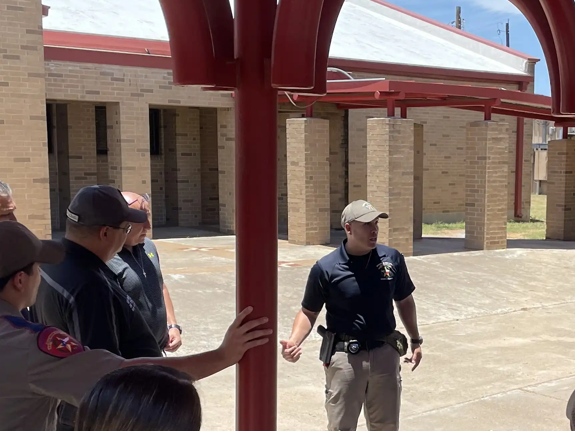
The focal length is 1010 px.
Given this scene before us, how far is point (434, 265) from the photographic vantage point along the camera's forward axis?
16634mm

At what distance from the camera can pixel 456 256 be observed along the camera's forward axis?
1789cm

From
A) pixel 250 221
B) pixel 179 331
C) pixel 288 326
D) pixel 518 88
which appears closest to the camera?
pixel 250 221

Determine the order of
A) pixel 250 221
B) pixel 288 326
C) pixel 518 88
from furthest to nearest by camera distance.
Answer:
pixel 518 88 → pixel 288 326 → pixel 250 221

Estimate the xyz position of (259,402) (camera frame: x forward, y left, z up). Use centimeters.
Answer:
(331, 9, -61)

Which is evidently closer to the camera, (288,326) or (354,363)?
(354,363)

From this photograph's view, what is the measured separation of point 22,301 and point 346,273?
287cm

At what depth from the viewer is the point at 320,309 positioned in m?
5.63

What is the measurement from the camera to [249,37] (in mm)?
3199

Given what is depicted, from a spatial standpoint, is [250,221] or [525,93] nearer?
[250,221]

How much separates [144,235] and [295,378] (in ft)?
13.3

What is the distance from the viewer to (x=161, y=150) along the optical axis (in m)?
23.0

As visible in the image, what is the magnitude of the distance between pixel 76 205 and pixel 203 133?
19506 millimetres

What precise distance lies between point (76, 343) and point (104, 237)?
3.23ft

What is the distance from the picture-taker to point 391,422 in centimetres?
562

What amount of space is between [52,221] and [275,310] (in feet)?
61.2

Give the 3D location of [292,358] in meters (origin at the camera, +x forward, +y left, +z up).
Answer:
(5.56, -0.03, -0.78)

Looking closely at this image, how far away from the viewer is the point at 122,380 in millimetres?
1721

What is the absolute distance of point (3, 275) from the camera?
2.94 m

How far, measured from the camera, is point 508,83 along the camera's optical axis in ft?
80.7

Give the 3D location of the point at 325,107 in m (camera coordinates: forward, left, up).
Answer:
(22.50, -0.86, 2.36)

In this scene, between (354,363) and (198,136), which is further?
(198,136)

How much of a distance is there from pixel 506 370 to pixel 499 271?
6996mm
